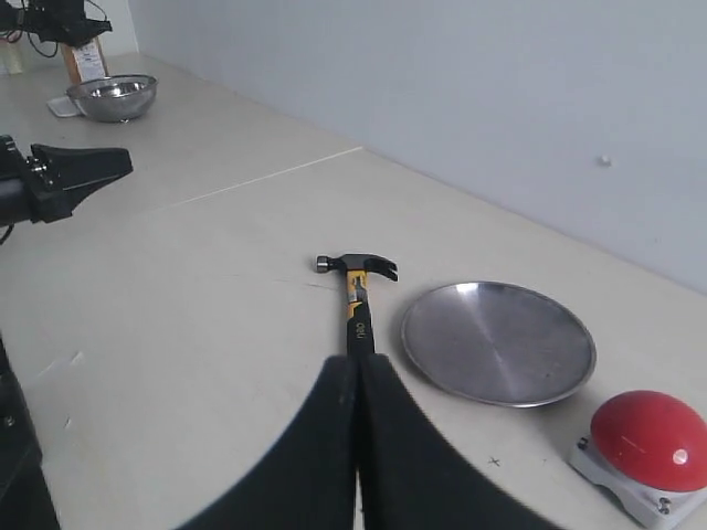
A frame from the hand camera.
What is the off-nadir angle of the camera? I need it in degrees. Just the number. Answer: 57
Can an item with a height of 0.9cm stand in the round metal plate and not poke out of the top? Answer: yes
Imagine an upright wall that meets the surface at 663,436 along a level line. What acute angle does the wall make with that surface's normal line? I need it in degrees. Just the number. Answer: 29
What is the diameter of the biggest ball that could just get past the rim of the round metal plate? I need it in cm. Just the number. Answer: 18.0
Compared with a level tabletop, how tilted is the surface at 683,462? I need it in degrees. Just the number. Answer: 40
